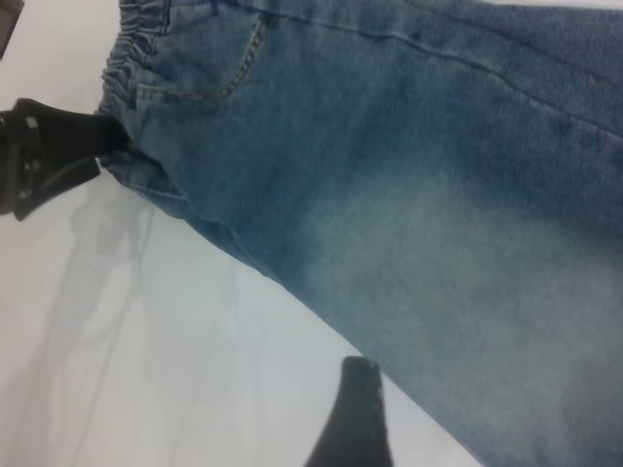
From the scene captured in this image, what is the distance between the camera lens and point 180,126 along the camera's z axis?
327mm

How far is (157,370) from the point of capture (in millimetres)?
393

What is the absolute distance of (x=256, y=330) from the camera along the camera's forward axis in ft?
1.119

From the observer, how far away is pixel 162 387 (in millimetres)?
387

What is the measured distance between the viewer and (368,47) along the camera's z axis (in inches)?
11.06

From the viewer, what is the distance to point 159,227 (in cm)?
42.9

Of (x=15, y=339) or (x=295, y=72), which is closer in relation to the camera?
(x=295, y=72)

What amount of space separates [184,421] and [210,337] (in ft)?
0.181

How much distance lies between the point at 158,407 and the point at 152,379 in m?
0.019

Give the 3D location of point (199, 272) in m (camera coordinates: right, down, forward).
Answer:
(-0.070, 0.022, 0.386)

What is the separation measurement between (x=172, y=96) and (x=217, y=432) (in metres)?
0.194

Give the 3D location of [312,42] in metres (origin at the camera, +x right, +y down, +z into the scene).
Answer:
(0.003, -0.099, 0.299)

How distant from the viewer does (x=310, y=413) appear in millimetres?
304

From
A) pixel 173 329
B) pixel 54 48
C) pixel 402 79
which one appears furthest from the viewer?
pixel 54 48

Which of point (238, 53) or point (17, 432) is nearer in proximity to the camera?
point (238, 53)

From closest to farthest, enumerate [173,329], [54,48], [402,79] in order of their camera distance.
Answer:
1. [402,79]
2. [173,329]
3. [54,48]

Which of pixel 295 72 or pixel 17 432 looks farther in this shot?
pixel 17 432

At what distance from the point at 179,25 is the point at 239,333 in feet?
0.587

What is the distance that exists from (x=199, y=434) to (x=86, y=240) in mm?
204

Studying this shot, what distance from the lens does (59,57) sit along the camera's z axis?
1.958ft

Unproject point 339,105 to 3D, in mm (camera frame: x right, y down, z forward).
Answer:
(16, -64, 284)

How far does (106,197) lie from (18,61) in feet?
0.964

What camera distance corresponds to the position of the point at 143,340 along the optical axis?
408mm
